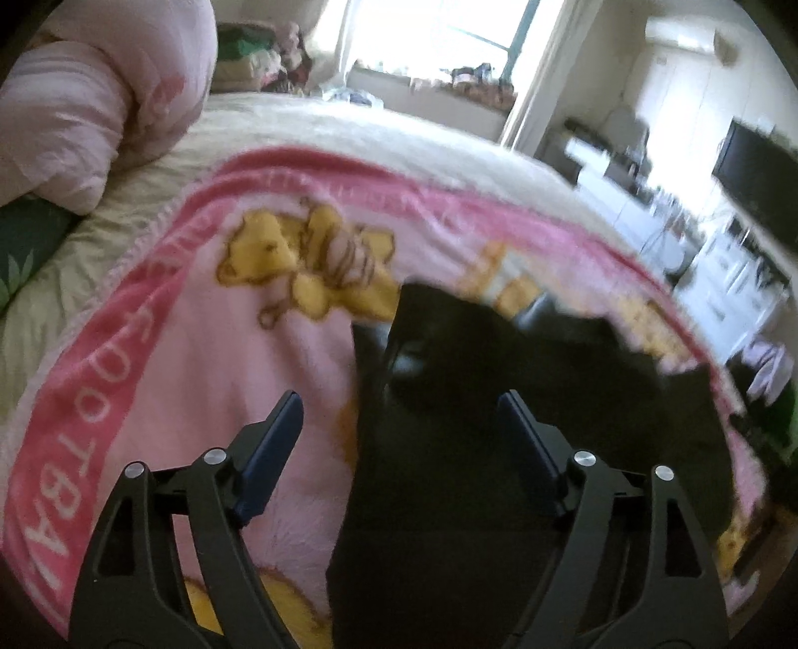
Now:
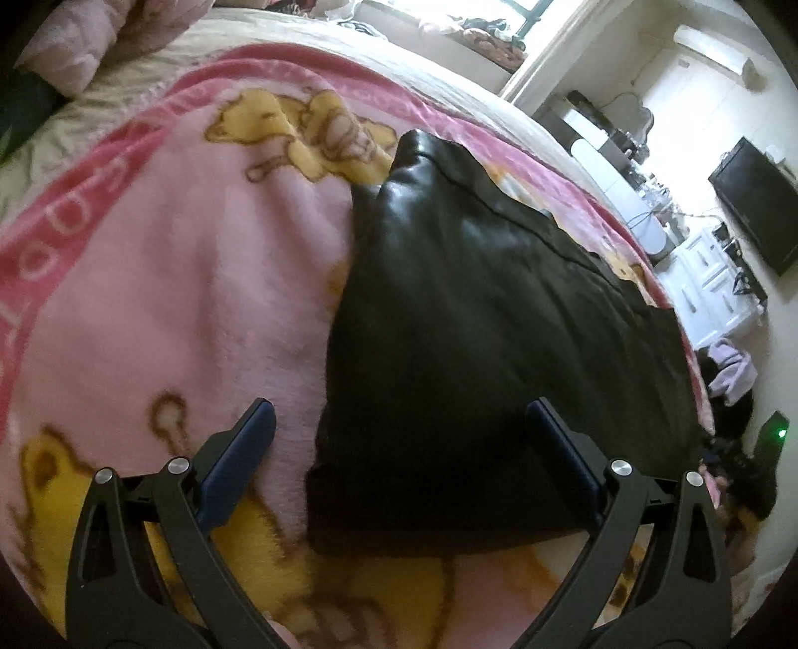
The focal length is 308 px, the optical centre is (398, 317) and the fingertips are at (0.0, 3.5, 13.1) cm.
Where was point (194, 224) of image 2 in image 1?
[222, 379]
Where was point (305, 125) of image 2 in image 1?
[306, 248]
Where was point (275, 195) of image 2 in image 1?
[286, 343]
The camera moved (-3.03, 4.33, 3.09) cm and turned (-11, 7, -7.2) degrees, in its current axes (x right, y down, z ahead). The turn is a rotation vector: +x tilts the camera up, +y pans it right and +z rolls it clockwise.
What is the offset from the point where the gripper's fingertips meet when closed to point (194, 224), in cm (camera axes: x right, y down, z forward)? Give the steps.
In image 1: (222, 379)
Lens distortion: too large to triangulate
Estimated depth: about 13.9 cm
Right of the camera: about -11.4 cm
Down from the camera: about -5.2 cm
From the fingertips = (right, down, depth) - fingertips = (-11.4, -5.2, 13.9) - (0.0, 3.5, 13.1) = (-11.4, -8.7, 0.8) cm
Is that point where the fingertips would close? no
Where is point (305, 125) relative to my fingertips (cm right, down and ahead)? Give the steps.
In image 1: (306, 248)
Lens distortion: too large to triangulate
Estimated depth: about 24.7 cm
Right of the camera: about -9.0 cm
Down from the camera: about -18.7 cm
From the fingertips = (right, down, depth) - fingertips = (-9.0, -18.7, 24.7) - (0.0, 3.5, 13.1) = (-9.0, -22.2, 11.6) cm
Is that point where the fingertips would close? no
